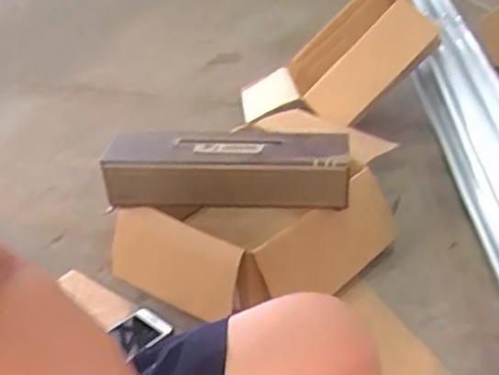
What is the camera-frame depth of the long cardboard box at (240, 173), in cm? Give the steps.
Edge pixels: (101, 167), (351, 169)
Real size across the line of sight ≈ 40.5 cm
Size in the image = √((351 - 101)² + (169 - 167)²) = 250 px
Focal length ≈ 620 px
Distance from the camera = focal length · real size / size in the image = 620 · 40.5 / 250 = 100.4 cm
